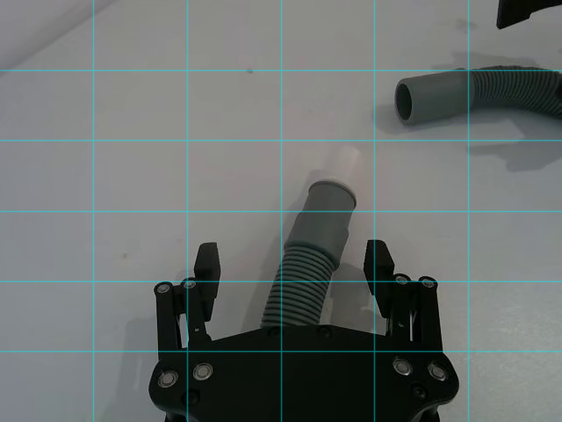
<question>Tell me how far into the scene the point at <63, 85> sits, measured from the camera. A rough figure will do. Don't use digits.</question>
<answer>Twenty-two centimetres</answer>
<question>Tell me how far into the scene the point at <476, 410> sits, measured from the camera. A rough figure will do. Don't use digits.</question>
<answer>Twelve centimetres</answer>
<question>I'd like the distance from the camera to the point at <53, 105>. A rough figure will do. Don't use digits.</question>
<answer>Twenty-one centimetres</answer>
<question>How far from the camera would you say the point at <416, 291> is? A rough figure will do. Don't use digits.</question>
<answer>Thirteen centimetres</answer>
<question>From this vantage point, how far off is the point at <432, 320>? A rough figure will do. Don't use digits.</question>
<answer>Eleven centimetres</answer>
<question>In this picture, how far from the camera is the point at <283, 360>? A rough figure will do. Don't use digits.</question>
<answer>Nine centimetres</answer>
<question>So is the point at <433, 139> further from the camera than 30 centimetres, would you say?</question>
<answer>No</answer>
